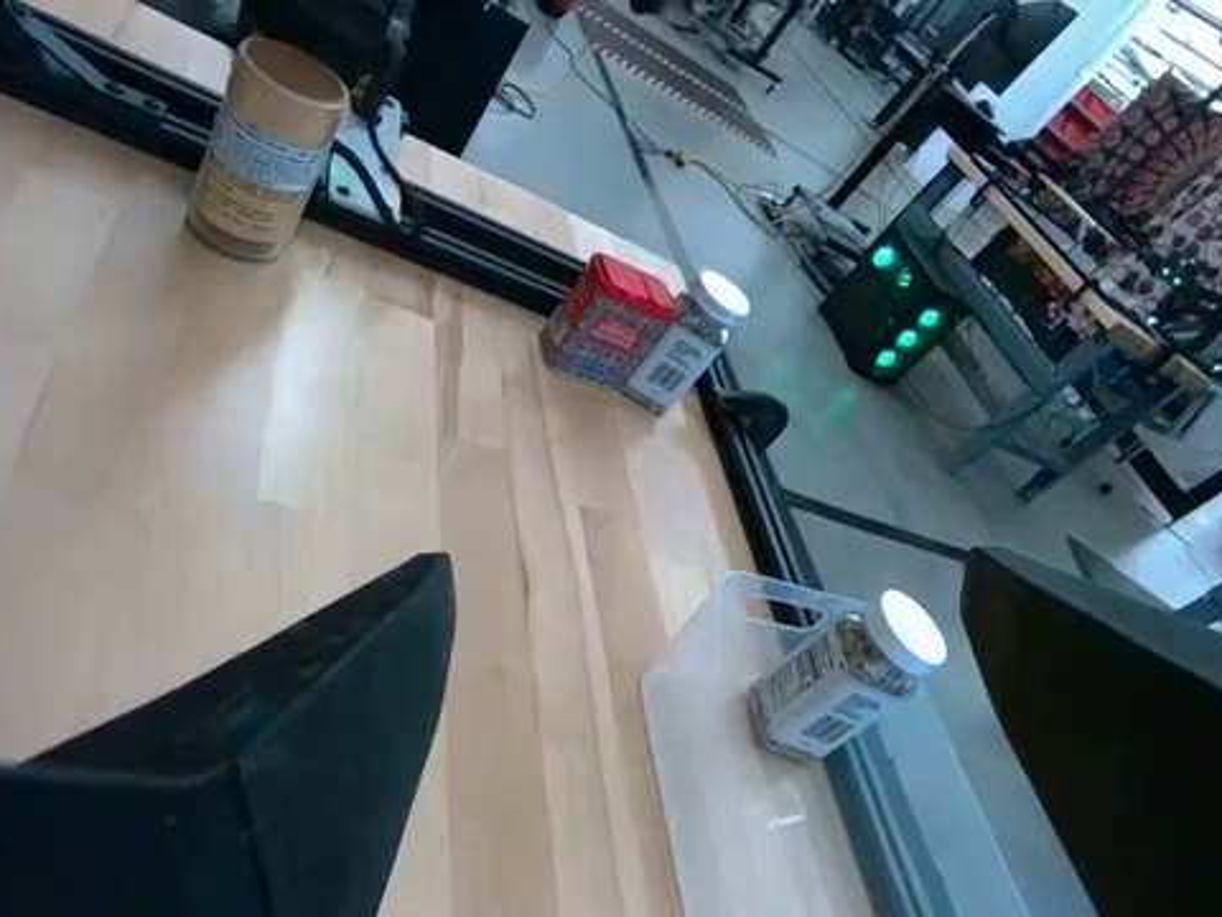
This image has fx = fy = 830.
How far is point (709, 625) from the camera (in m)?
0.418
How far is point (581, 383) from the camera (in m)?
0.610
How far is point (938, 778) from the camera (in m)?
0.435
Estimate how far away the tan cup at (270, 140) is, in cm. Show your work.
Actual span ≈ 12.1 cm
Edge pixels: (232, 256), (301, 51)
Span in pixels = √((301 − 232)² + (256 − 51)²) = 216 px
Distance = focal length × actual span / span in pixels = 830 × 12.1 / 216 = 46.5 cm
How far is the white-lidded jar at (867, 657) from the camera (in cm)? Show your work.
Actual span ≈ 11.1 cm
Edge pixels: (765, 740), (926, 611)
Span in pixels = √((926 − 765)² + (740 − 611)²) = 206 px
Distance = focal length × actual span / span in pixels = 830 × 11.1 / 206 = 44.7 cm
